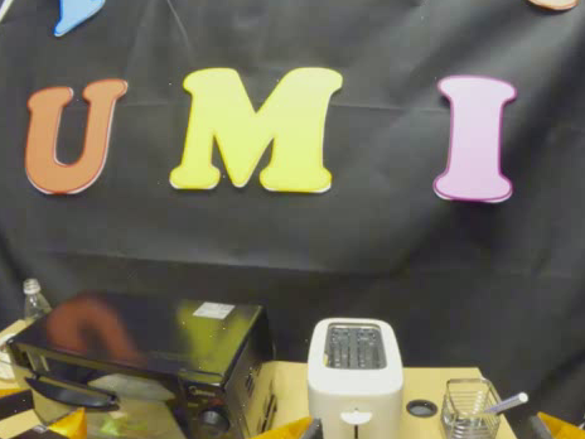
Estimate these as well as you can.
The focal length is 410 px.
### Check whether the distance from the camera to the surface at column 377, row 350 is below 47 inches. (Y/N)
Y

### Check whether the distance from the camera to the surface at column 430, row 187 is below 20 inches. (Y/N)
N

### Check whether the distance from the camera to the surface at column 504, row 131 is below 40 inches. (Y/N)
Y

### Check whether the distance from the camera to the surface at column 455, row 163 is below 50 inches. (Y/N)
Y

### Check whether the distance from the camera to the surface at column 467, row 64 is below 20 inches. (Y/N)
N

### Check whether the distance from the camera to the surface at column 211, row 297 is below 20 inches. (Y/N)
N

